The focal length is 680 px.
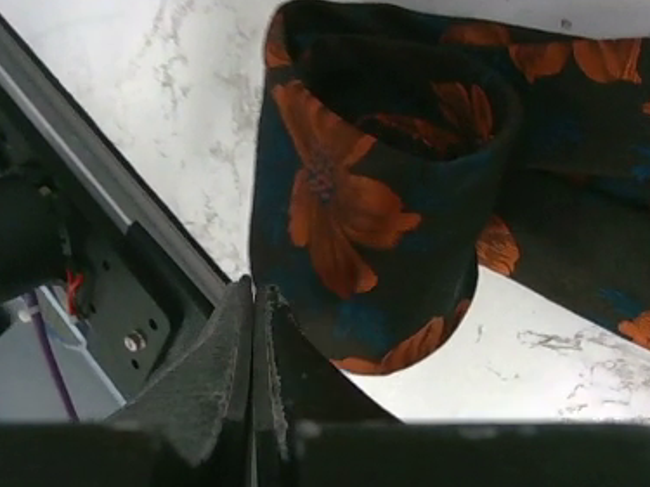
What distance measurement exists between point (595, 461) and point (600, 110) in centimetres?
14.1

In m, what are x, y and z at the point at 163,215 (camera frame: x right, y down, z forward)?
(-0.076, -0.013, 0.312)

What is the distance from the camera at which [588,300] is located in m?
0.182

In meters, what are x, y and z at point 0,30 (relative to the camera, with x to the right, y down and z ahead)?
(-0.175, -0.115, 0.345)

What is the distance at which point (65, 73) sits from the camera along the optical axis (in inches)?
12.47

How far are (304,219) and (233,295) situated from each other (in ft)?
0.083

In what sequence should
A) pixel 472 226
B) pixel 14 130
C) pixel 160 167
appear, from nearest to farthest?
pixel 472 226 → pixel 160 167 → pixel 14 130

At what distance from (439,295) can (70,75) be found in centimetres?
23.8

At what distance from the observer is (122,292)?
33.6 centimetres

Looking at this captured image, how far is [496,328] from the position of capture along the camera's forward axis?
0.706ft

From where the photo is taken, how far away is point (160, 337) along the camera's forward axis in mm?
328

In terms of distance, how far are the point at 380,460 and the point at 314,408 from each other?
5.0 centimetres

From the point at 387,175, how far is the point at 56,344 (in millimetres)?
363

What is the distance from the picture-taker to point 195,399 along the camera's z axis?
8.5 cm

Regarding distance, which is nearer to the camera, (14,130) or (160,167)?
(160,167)

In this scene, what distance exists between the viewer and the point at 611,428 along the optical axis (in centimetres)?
3.7

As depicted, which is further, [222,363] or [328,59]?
[328,59]

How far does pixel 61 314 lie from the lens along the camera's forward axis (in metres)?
0.409

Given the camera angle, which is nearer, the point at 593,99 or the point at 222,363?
the point at 222,363

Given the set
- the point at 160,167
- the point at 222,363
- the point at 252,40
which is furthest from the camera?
the point at 160,167

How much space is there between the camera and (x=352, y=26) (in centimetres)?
18.7

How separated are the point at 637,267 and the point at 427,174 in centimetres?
7.1

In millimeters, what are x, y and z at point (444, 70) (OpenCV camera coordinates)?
(30, -44, 174)
